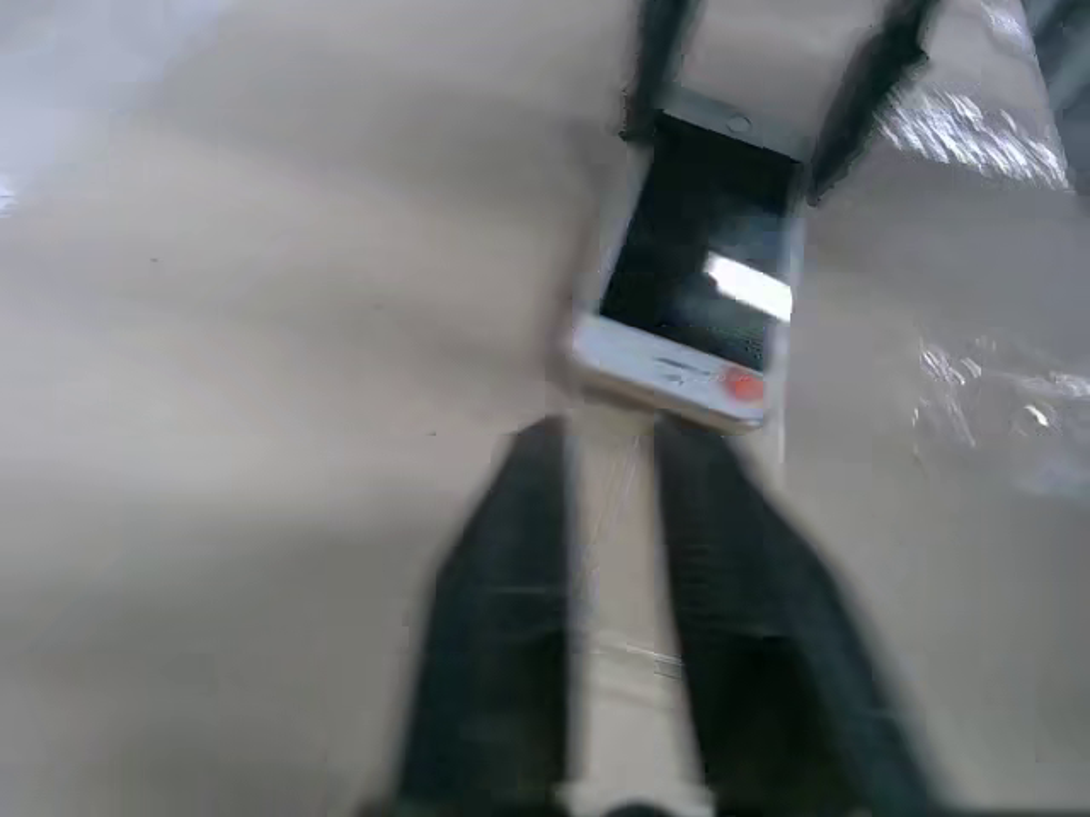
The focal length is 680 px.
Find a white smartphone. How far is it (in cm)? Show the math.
Pixel: (683, 319)
Edges: (605, 227), (793, 289)
Size in the image = √((793 - 605)² + (289 - 227)²) = 198 px
Actual size ≈ 5.7 cm
Depth = focal length · actual size / size in the image = 680 · 5.7 / 198 = 19.6 cm
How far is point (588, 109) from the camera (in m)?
0.227
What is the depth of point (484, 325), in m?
0.176
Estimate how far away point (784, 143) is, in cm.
22.0
